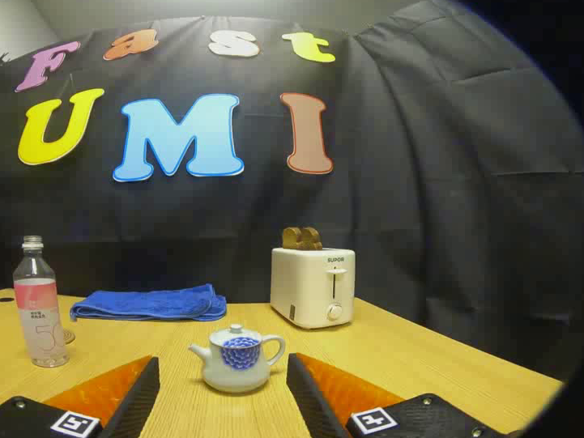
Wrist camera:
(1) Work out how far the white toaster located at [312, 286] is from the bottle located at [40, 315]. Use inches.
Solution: Roughly 17.0in
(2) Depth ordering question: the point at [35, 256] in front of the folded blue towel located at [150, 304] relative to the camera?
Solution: Yes
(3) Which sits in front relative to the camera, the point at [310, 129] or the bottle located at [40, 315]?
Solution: The bottle located at [40, 315]
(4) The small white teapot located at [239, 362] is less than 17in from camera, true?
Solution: Yes
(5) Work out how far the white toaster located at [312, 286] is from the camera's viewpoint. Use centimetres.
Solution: Roughly 45.9cm
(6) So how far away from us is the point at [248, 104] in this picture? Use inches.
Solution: Roughly 29.0in
